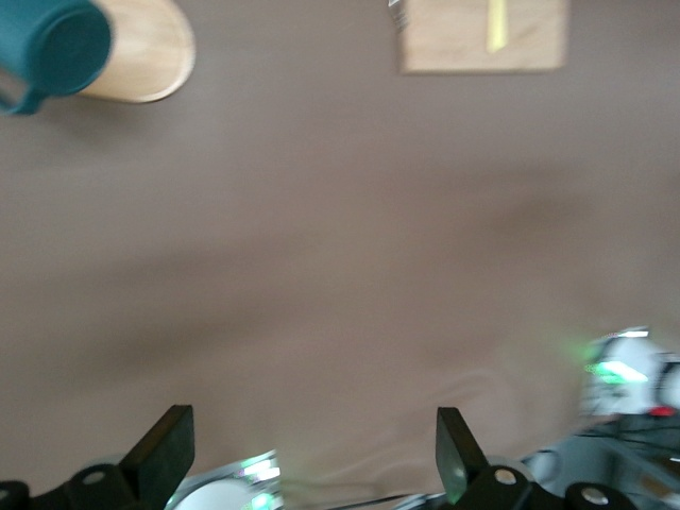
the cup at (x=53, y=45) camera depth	367 mm
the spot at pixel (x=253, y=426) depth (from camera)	703 mm
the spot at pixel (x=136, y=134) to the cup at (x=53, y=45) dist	171 mm
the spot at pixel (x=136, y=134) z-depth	535 mm
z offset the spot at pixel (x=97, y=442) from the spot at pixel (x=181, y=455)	470 mm
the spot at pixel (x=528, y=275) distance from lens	871 mm
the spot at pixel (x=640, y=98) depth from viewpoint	874 mm
